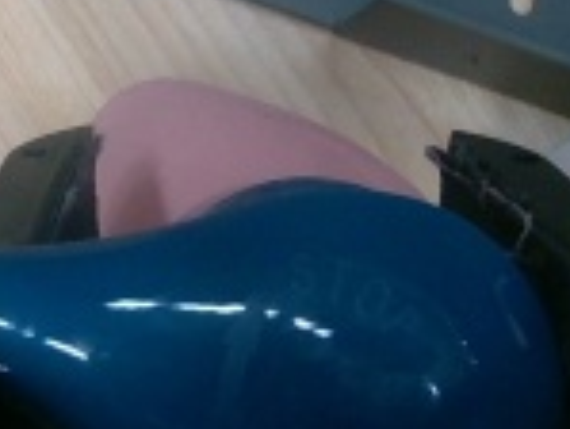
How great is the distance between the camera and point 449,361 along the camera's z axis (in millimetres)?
72

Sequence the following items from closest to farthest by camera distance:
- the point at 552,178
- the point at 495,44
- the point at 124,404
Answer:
the point at 124,404, the point at 552,178, the point at 495,44

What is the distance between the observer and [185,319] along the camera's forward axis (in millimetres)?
71

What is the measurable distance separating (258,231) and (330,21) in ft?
0.540

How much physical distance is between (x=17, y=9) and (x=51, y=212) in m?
0.145

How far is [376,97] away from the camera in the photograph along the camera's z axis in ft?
0.776

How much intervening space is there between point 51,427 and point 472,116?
0.623 ft

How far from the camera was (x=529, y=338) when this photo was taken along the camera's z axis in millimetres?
77

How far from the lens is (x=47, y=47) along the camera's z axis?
216mm

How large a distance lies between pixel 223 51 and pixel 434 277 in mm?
161

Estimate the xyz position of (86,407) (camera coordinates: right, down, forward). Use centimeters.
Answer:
(-1.7, 1.7, 7.1)

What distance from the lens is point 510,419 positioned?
0.075m

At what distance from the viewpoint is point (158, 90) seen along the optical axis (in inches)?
8.32

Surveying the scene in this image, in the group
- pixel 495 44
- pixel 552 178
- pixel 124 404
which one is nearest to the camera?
pixel 124 404

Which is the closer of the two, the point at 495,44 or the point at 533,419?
the point at 533,419

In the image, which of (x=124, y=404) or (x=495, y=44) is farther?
(x=495, y=44)

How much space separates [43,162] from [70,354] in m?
0.040

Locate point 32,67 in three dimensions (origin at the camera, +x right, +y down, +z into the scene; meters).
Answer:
(-0.068, -0.039, 0.215)

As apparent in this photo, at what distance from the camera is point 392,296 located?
0.241 feet

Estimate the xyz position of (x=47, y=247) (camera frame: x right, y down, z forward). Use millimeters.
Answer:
(-23, 3, 77)

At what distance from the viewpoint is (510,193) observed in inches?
3.74
